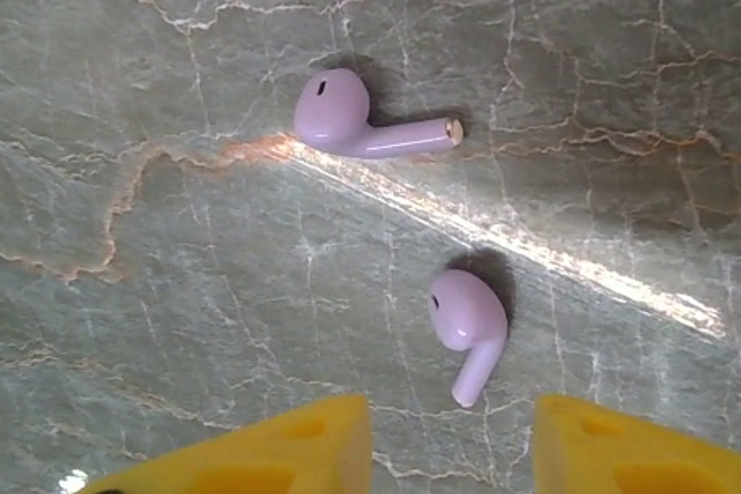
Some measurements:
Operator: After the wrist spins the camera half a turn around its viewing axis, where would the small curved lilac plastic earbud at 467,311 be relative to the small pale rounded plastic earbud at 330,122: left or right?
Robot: left
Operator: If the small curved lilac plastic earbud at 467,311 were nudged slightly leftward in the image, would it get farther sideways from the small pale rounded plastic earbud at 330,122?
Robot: no
